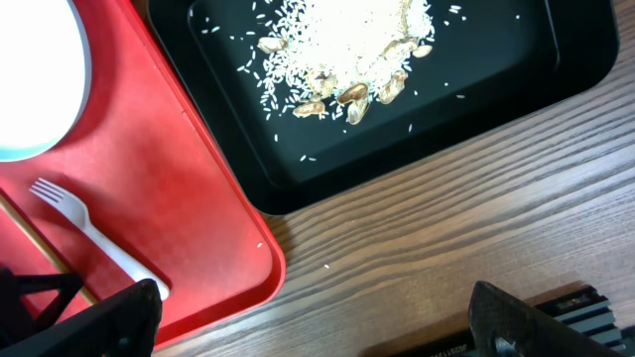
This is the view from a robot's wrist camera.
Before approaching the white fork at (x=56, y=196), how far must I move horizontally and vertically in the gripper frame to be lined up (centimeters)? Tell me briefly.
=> Move 24.4 centimeters left and 6.9 centimeters down.
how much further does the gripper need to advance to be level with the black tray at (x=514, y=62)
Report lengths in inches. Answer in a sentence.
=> The approach-axis offset between the TCP and the black tray at (x=514, y=62) is 7.4 inches.
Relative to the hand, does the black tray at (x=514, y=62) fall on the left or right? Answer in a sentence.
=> Measured against the claw, the black tray at (x=514, y=62) lies right.
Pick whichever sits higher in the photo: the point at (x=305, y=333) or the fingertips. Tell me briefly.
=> In the photo, the fingertips appear higher than the point at (x=305, y=333).
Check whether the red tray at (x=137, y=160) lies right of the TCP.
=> nope
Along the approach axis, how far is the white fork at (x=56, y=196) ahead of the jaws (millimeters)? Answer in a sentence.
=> The white fork at (x=56, y=196) lies ahead of the gripper tips, along the gripper axis, by 191 millimeters.
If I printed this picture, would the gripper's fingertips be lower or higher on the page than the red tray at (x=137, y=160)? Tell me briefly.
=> The gripper's fingertips are lower in the picture.
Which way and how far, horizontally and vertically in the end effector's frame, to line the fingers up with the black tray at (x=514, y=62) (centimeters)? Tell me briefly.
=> Go 15.2 centimeters right and 5.0 centimeters up.
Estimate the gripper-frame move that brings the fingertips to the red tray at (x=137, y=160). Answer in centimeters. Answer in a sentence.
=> It's 16.1 centimeters left, 3.4 centimeters down and 19.6 centimeters forward in the gripper's frame.
